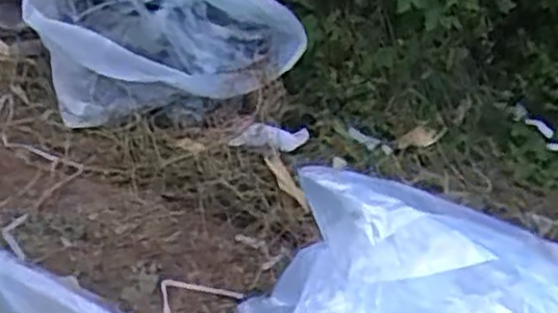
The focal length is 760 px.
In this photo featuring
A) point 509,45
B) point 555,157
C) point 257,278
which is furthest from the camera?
point 509,45

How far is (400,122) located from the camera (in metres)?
1.773

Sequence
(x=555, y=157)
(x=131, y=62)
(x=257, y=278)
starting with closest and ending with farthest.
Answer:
1. (x=257, y=278)
2. (x=131, y=62)
3. (x=555, y=157)

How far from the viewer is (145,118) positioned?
1559mm

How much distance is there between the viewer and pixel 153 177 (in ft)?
4.904

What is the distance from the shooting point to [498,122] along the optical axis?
1.800 meters

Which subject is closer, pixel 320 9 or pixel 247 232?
pixel 247 232

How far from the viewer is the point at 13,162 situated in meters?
1.439

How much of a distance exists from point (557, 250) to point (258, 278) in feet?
1.674

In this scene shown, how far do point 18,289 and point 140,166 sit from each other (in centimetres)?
69.4

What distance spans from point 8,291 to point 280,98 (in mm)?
760

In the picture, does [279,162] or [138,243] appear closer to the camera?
[138,243]

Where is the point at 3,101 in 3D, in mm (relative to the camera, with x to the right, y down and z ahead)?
(-588, -118, 1608)

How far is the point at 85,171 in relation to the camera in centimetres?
147.2

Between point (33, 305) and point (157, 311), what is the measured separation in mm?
343

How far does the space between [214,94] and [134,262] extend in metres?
0.479

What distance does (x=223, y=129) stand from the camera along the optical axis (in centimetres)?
149.6

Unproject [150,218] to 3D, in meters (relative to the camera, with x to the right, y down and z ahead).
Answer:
(-0.227, 0.110, 1.341)

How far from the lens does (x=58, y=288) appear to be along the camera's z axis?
0.839m

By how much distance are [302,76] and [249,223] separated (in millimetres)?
542

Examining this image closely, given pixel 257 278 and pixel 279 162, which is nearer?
pixel 257 278

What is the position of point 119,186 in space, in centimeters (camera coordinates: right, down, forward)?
(-30.8, 5.8, 145.9)

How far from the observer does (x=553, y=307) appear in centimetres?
81.9
